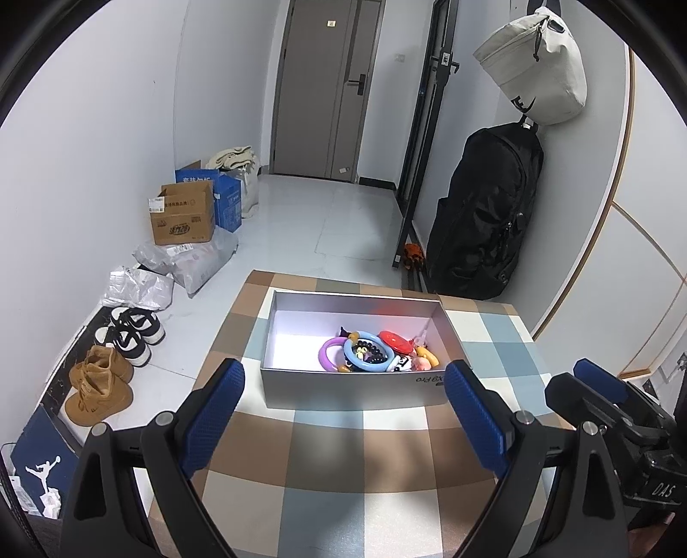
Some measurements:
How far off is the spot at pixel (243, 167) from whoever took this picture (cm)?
123 cm
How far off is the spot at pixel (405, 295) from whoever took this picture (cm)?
39 cm
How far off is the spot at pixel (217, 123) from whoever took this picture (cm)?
126 cm
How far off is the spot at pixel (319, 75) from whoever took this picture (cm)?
174 cm
